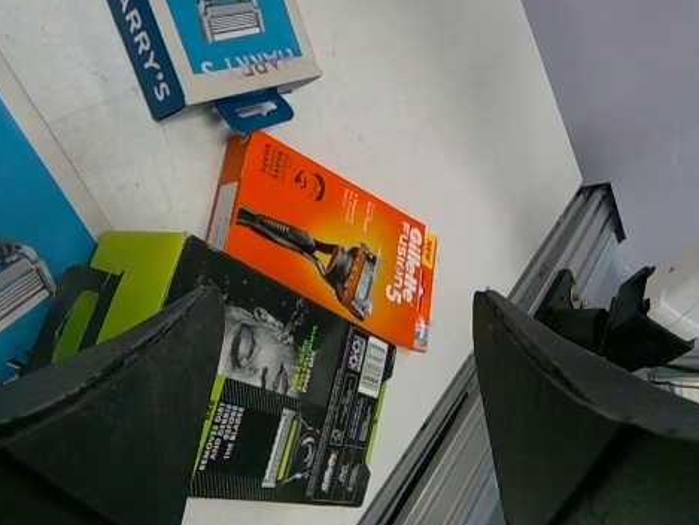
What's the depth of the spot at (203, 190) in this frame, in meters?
0.347 m
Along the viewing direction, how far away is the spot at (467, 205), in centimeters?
56.6 cm
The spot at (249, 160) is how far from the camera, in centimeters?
34.2 cm
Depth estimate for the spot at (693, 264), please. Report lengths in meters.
0.494 m
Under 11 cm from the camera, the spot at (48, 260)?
no
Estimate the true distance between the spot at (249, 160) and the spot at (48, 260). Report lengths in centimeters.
13.0 cm
